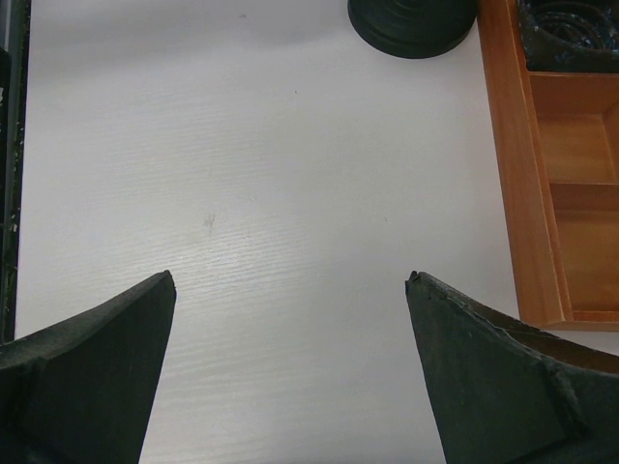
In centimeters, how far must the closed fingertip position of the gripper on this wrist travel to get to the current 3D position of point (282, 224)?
16.4

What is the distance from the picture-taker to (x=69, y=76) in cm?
35.0

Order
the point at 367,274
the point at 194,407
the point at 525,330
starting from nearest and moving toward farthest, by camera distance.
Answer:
the point at 525,330 → the point at 194,407 → the point at 367,274

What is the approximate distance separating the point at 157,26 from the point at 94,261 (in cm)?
21.8

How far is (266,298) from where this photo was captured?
29.3cm

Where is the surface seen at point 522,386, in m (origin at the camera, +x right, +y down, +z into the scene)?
(0.038, 0.028, 0.075)

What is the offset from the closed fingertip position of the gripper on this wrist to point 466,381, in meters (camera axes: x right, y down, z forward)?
(0.044, 0.018, -0.050)

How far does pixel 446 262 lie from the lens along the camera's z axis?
30.5cm

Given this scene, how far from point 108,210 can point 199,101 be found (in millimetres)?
115

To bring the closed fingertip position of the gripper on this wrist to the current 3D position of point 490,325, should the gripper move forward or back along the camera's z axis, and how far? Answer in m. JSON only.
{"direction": "back", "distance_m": 0.054}

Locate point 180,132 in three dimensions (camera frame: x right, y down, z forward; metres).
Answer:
(-0.105, -0.080, 0.335)

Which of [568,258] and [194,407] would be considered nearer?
[194,407]

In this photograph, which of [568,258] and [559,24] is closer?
[568,258]

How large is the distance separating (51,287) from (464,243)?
0.987 feet

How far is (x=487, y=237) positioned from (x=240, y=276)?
0.602ft

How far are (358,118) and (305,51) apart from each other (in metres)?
0.080

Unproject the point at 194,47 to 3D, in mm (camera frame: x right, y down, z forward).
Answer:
(-101, -161, 362)

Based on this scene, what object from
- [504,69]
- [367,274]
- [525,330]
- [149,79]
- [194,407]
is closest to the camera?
[525,330]

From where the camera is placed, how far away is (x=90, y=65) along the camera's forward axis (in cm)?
35.4

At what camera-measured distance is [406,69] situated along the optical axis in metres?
0.358

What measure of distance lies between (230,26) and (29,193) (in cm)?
22.0

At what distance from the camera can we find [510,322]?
99mm

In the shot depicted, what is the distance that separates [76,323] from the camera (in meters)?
0.094

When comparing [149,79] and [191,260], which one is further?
[149,79]

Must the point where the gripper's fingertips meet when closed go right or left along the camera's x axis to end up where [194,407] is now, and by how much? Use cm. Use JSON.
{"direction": "left", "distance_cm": 6.8}

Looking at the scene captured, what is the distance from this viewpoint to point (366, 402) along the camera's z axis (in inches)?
10.74

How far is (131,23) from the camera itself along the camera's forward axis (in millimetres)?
369
